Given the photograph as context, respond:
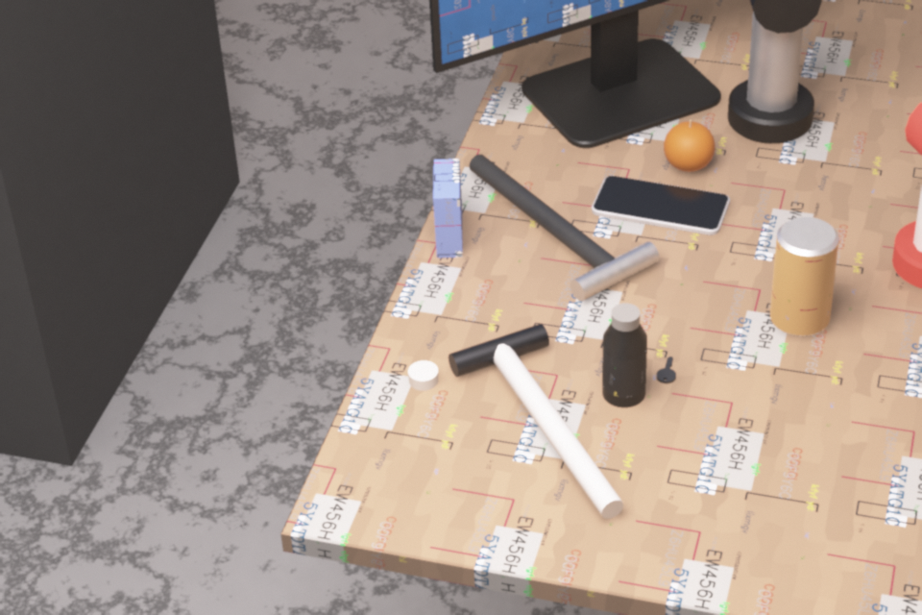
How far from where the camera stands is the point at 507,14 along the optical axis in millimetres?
2348

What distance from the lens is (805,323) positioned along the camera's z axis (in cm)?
213.3

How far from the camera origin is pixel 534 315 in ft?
7.201

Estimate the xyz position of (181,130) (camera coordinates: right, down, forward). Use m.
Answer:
(-0.512, -0.325, 3.575)

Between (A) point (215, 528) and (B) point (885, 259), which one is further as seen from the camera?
(A) point (215, 528)

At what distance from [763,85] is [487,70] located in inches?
72.27

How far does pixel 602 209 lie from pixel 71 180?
1.154 m

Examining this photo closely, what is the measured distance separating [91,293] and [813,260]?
157.6cm

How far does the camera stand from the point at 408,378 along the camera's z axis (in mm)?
2124

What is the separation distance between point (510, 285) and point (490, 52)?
0.316 metres

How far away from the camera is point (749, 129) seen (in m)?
2.416

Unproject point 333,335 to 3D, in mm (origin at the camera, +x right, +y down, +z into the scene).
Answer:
(-232, 52, 3553)

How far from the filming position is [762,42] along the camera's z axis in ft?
7.736

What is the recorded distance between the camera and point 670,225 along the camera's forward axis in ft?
7.542

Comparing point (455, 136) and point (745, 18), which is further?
point (455, 136)

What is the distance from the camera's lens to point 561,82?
2.526m

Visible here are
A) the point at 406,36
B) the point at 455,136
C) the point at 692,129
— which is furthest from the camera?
the point at 406,36
